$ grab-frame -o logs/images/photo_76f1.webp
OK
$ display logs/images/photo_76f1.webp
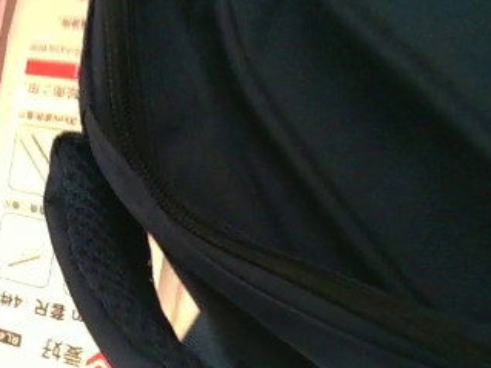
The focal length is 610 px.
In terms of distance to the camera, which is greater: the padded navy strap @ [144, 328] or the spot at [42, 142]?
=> the spot at [42, 142]
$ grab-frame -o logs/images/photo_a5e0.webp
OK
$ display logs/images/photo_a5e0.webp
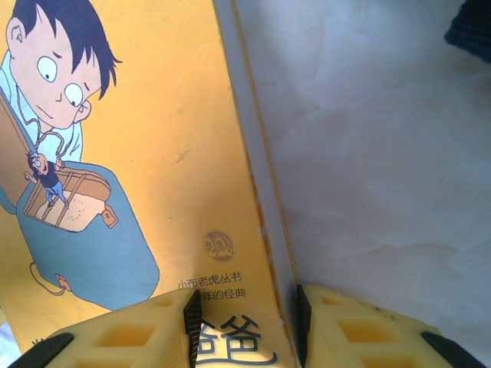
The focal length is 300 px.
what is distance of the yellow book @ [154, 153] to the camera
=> approximately 8.1 cm
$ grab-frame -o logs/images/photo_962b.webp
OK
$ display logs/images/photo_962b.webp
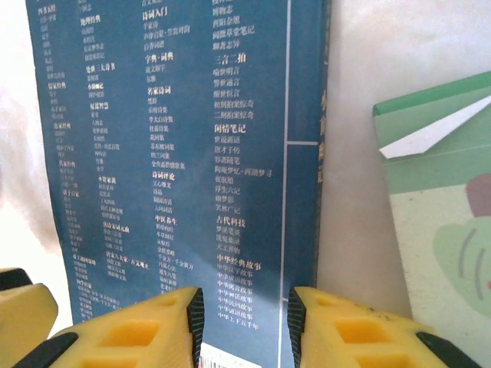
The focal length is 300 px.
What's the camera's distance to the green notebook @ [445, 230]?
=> approximately 7.3 cm
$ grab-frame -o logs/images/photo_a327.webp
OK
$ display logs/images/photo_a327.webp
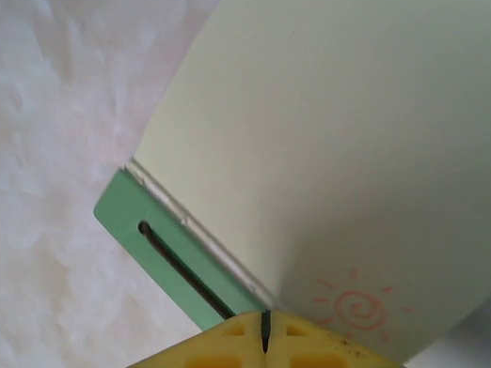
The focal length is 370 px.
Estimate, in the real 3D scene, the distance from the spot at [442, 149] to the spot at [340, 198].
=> approximately 2.5 cm
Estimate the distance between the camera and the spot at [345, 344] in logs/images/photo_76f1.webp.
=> approximately 12.0 cm
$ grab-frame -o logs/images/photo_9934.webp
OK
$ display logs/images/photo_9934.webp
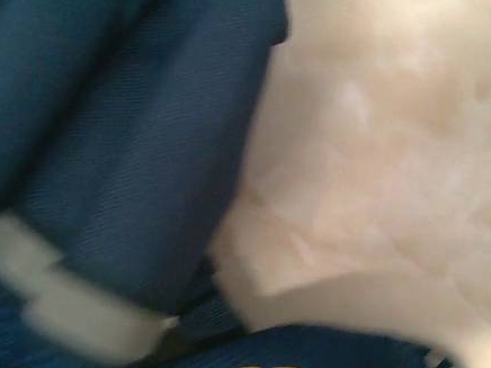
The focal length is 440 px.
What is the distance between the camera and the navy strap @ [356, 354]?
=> approximately 13.4 cm
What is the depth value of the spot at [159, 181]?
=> approximately 9.7 cm
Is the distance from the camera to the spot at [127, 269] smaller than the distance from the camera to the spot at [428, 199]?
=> yes
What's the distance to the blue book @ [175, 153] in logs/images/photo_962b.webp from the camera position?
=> approximately 10.8 cm
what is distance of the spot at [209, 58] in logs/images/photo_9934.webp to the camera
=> approximately 10.5 cm
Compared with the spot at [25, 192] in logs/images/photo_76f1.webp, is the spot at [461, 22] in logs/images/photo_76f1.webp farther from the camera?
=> no
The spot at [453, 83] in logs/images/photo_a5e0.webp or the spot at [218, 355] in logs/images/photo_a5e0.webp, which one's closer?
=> the spot at [453, 83] in logs/images/photo_a5e0.webp
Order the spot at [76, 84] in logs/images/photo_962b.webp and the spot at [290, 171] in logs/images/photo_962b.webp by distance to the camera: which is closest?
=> the spot at [290, 171] in logs/images/photo_962b.webp
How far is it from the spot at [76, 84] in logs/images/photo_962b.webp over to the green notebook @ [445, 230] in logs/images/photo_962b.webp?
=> approximately 14.4 cm
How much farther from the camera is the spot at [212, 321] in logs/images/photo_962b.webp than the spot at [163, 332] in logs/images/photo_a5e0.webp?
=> 4.9 cm
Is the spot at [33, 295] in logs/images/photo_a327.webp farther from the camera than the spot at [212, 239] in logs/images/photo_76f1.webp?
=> yes
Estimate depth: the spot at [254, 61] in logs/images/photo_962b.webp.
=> approximately 8.7 cm
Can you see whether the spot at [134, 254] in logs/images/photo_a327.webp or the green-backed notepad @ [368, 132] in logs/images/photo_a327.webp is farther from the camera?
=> the spot at [134, 254] in logs/images/photo_a327.webp
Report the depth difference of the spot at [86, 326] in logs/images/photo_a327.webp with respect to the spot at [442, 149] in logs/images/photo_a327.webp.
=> approximately 7.1 cm
